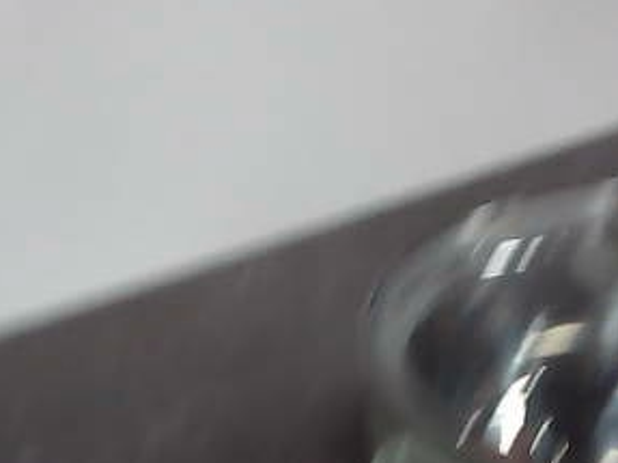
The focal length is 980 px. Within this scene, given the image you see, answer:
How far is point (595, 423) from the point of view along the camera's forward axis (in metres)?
0.514

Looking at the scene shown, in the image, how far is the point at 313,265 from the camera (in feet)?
2.702

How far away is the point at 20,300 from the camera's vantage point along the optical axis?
78.9 cm

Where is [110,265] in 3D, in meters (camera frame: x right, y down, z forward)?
(-0.167, 0.028, 0.816)

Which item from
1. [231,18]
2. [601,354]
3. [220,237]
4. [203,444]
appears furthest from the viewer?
[220,237]

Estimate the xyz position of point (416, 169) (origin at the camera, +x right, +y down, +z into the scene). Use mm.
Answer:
(97, -56, 922)

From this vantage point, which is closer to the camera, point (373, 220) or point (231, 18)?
point (231, 18)

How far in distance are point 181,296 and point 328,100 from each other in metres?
0.209

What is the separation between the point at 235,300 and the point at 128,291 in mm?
104

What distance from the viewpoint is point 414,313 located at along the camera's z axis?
1.492ft

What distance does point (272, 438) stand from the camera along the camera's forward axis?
60.6 cm

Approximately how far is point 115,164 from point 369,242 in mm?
227

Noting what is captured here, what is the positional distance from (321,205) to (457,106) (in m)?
0.150

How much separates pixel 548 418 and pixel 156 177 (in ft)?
1.348

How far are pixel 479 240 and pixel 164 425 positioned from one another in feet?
0.835

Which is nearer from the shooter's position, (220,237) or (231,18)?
(231,18)

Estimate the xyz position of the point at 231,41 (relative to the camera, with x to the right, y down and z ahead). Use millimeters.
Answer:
(-63, -151, 798)

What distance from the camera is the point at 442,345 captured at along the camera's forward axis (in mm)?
461

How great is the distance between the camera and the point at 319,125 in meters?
0.861

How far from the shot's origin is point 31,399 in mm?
690

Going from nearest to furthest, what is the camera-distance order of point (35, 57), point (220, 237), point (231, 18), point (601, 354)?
point (601, 354)
point (35, 57)
point (231, 18)
point (220, 237)

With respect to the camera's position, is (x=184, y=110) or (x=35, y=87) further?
(x=184, y=110)

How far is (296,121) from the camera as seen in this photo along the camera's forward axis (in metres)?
0.849
